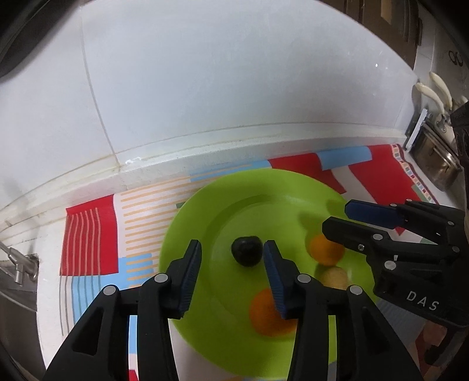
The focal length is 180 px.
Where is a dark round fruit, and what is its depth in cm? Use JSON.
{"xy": [246, 251], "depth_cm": 14.2}
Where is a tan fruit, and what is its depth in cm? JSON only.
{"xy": [334, 277], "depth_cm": 12.4}
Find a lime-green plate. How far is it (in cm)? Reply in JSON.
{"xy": [223, 205], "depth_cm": 18.8}
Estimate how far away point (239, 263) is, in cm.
14.7
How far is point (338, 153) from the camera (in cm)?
26.1
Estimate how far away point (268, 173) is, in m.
0.212
